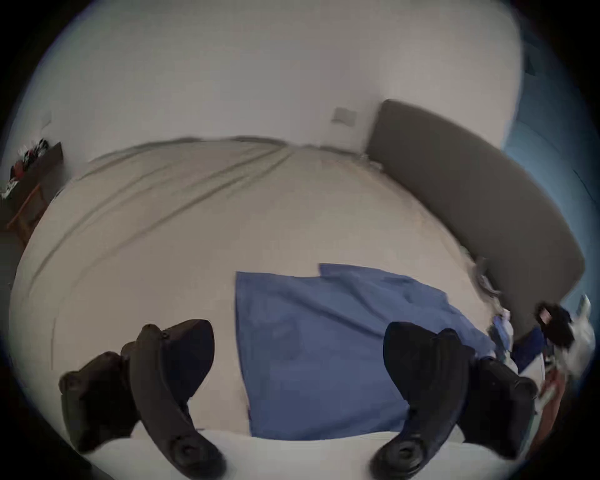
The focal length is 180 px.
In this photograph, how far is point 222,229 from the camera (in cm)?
36.4

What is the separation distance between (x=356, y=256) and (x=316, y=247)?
3.83 inches

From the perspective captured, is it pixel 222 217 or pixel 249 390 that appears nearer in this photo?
pixel 249 390

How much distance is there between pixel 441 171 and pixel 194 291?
3.467ft

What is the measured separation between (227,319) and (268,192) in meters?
0.38

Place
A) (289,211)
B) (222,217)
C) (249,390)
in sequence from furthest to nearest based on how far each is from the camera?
1. (289,211)
2. (222,217)
3. (249,390)

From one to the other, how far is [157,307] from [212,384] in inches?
5.88

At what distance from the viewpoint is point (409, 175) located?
2.783 ft

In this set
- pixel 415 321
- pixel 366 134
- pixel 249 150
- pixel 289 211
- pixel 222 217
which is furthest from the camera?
pixel 366 134

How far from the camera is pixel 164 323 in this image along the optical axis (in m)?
0.20

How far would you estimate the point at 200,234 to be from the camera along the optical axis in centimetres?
33.9

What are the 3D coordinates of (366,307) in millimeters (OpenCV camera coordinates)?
(123, 123, 302)

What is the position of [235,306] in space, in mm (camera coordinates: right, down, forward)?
(-103, 104, 256)

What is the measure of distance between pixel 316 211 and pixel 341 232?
0.314 feet

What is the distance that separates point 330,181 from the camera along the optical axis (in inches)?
26.22

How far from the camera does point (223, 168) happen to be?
0.56 meters

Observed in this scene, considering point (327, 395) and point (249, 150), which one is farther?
point (249, 150)

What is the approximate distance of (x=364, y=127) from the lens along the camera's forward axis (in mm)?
1017

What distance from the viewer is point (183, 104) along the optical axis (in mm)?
600

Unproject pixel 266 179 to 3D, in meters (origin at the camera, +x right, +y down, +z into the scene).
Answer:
(-0.112, -0.205, 0.566)

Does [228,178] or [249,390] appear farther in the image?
[228,178]

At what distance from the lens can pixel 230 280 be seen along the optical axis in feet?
0.94

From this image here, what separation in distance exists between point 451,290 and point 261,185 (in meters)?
0.67
